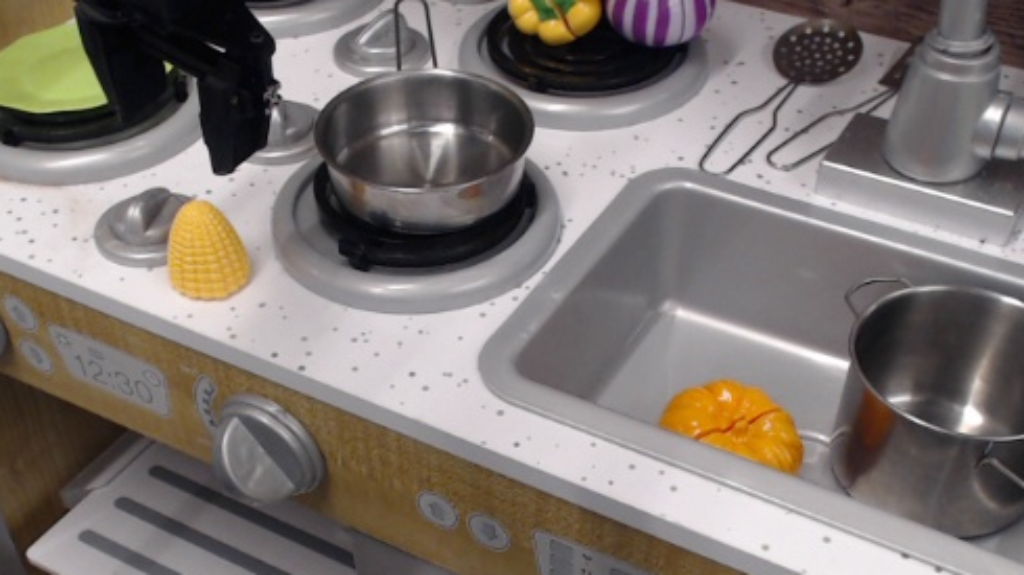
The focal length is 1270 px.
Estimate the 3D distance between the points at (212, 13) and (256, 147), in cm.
6.3
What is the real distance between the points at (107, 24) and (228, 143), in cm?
6.8
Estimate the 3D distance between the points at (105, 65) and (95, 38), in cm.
1.2
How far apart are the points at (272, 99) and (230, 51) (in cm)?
2.6
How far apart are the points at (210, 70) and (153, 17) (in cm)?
2.8
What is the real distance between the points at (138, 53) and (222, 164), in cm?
6.2
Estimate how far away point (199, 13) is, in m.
0.485
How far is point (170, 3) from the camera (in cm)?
47.3
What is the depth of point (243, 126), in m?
0.520
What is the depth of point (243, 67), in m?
0.486
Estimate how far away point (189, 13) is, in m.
0.484
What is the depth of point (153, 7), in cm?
47.9
